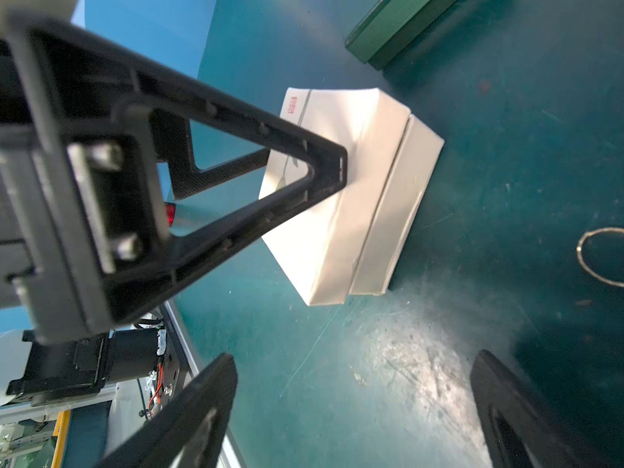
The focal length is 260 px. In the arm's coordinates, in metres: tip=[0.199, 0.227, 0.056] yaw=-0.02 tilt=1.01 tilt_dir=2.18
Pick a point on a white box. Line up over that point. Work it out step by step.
White box: at (335, 249)
Spot straight below the gripper: (425, 360)
Error right in the image ≈ -0.017 m
Error up in the image ≈ 0.047 m
Image right, in the arm's axes = (cos(yaw), sin(yaw)) = (cos(-0.02), sin(-0.02)) = (1.000, -0.020)
Image up, in the arm's axes = (-sin(yaw), cos(yaw)) = (0.020, 1.000)
Move = error right · image right + error up · image up = -0.017 · (1.000, -0.020) + 0.047 · (0.020, 1.000) = (-0.016, 0.047) m
New position = tip + move = (0.199, 0.227) + (-0.016, 0.047) = (0.183, 0.274) m
Length of the move = √((-0.016)² + 0.047²) = 0.050 m
Lined up before moving (within 0.02 m)? 0.050 ≥ 0.02, so no
